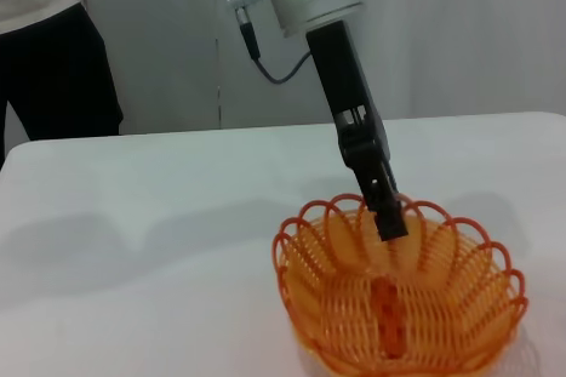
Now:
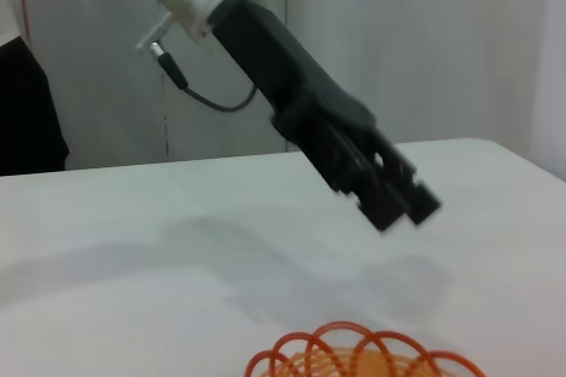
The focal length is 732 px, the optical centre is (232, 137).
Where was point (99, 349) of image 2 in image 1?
[154, 317]
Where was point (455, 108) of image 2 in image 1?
[521, 79]
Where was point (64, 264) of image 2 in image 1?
[119, 230]
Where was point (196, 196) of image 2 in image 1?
[252, 165]
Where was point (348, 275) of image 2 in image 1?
hidden
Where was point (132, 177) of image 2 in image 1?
[187, 143]
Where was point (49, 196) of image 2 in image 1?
[104, 161]
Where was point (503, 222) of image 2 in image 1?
out of view
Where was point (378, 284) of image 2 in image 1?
hidden
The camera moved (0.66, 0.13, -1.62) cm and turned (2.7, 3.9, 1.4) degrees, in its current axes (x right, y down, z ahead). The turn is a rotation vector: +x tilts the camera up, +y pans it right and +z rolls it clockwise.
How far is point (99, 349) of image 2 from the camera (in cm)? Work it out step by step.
Match in image 1: (154, 317)
Lens distortion: small
Without the rotation = (154, 317) rotated by (-2.7, -3.9, -1.4) degrees = (107, 358)
Disparity in y = 358 − 349 = 9 px, too small to triangulate
Depth by eye ≈ 46.1 cm
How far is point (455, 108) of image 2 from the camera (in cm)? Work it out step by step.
Match in image 1: (521, 79)
Lens distortion: small
Without the rotation = (521, 79) rotated by (-2.7, -3.9, -1.4) degrees = (463, 108)
Disparity in x = 463 − 455 = 8 px, too small to triangulate
Depth by eye ≈ 122.2 cm
